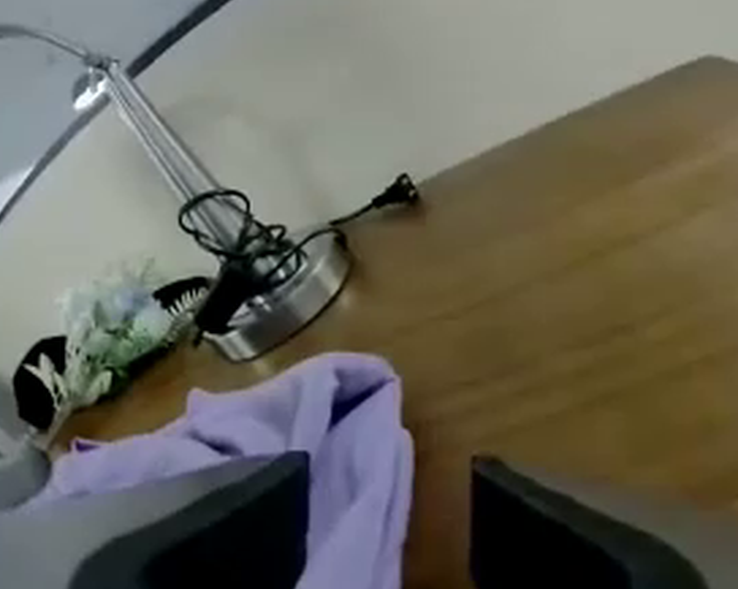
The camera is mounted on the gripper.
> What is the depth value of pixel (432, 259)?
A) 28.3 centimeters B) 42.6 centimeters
A) 28.3 centimeters
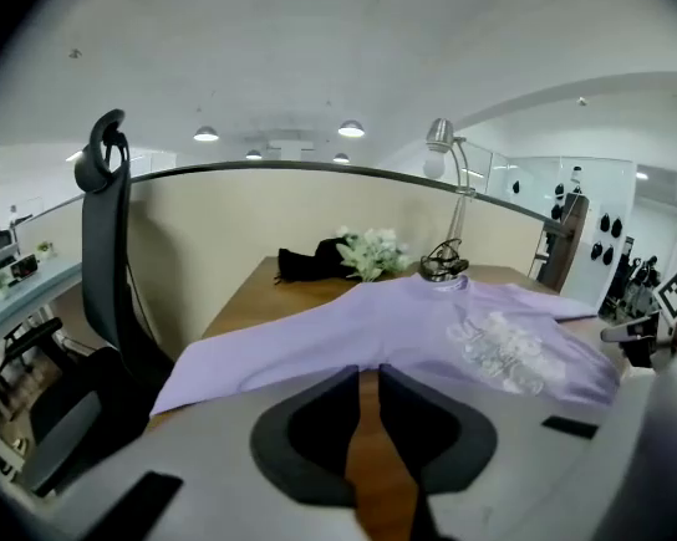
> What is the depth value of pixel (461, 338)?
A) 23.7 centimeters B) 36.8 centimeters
A) 23.7 centimeters
